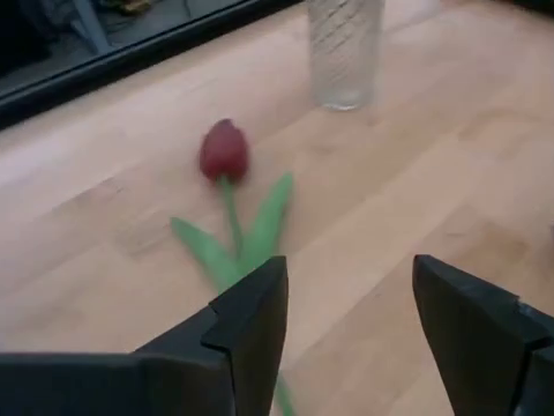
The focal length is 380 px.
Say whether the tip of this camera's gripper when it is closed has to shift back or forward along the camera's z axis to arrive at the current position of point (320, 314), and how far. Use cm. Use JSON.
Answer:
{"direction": "forward", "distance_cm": 9.5}

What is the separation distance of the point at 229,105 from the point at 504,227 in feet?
0.77

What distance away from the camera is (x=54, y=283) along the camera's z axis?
232 millimetres

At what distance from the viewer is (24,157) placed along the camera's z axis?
306 millimetres

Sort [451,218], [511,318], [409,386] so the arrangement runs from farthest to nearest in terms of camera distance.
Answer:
[451,218]
[409,386]
[511,318]

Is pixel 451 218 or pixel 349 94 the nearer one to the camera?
pixel 451 218

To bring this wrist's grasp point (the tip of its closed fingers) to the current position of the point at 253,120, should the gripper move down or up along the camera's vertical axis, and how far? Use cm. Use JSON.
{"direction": "up", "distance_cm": 9.2}

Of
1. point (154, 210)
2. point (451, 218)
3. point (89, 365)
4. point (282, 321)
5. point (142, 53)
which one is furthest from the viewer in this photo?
point (142, 53)

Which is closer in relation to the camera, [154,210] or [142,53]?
[154,210]

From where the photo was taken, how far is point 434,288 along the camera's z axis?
0.09 meters

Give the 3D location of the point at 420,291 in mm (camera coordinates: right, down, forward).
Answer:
(38, 22, 94)

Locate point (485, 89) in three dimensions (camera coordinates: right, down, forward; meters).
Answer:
(0.185, -0.105, 0.314)

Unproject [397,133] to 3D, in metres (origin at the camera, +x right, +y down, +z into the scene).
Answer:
(0.096, -0.059, 0.288)

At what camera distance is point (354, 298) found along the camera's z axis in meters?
0.21

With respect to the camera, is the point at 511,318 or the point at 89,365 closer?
the point at 89,365

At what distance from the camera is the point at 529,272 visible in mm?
204

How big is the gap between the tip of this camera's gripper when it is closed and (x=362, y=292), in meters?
0.11

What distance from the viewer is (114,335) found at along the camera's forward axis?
208mm

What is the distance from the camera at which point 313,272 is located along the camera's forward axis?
220 mm

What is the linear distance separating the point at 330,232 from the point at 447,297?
0.16 meters

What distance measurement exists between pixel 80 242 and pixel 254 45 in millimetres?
254

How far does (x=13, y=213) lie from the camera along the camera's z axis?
0.27 metres

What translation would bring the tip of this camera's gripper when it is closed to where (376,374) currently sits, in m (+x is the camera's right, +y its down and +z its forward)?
(0.029, 0.063, 0.072)

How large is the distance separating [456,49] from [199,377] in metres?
0.40

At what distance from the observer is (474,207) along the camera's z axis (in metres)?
0.24

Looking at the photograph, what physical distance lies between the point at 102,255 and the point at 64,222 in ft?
0.14

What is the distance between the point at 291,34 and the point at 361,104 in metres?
0.14
